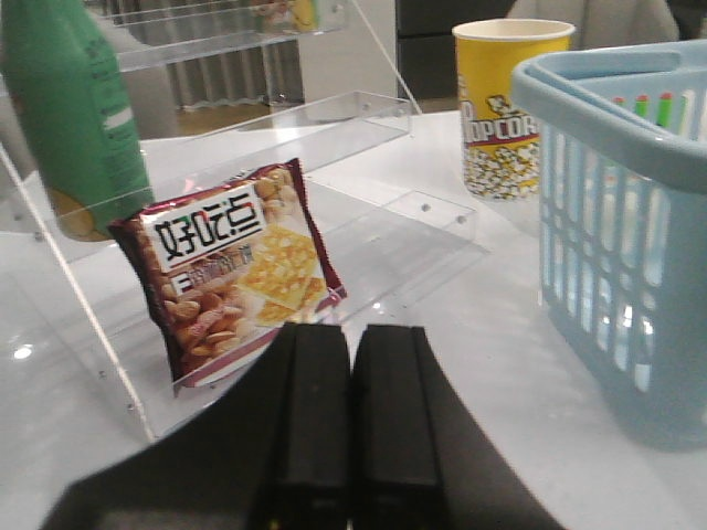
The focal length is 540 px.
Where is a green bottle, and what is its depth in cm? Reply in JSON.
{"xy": [60, 63], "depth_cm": 31.1}
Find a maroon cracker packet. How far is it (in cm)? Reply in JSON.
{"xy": [229, 260], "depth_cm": 36.4}
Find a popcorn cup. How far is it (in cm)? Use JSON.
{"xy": [499, 133], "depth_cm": 57.1}
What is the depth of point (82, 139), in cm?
33.1
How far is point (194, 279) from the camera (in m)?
0.349
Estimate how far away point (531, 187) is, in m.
0.607
